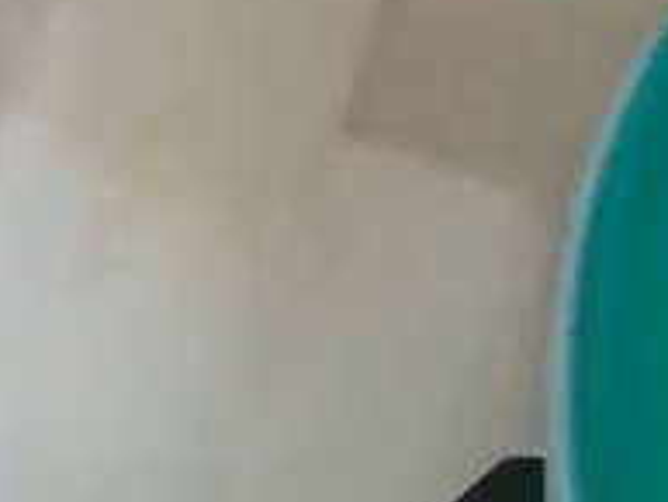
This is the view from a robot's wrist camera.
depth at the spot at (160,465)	15.7 cm.
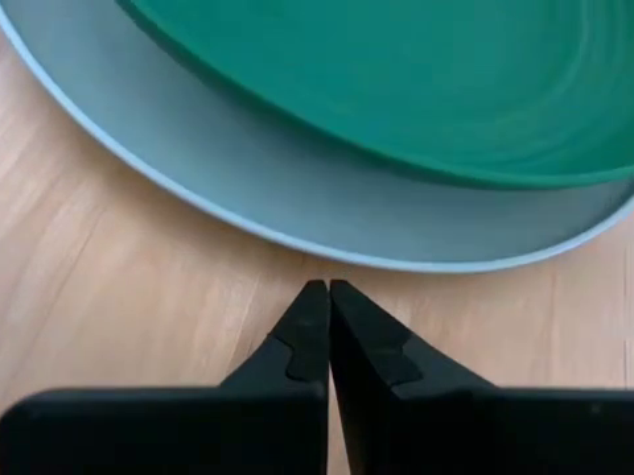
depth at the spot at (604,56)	16.5 cm.
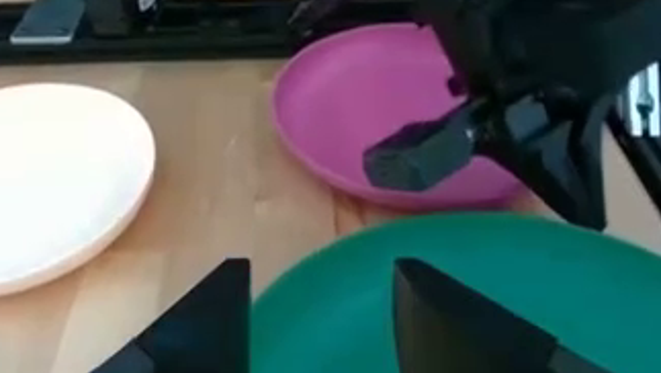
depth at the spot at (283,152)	43.8 cm.
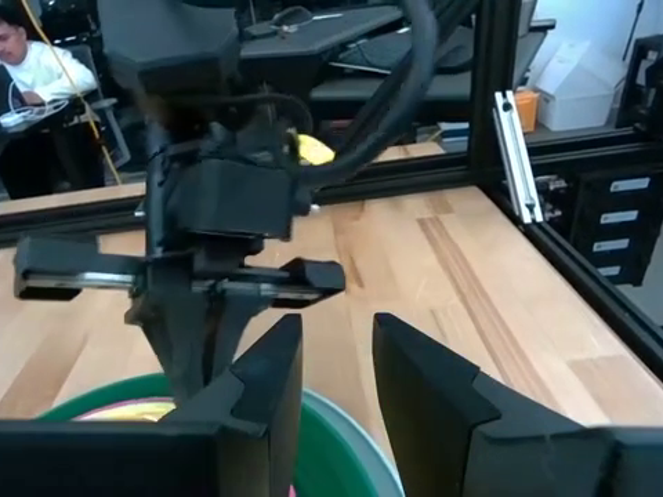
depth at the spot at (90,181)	212.1 cm.
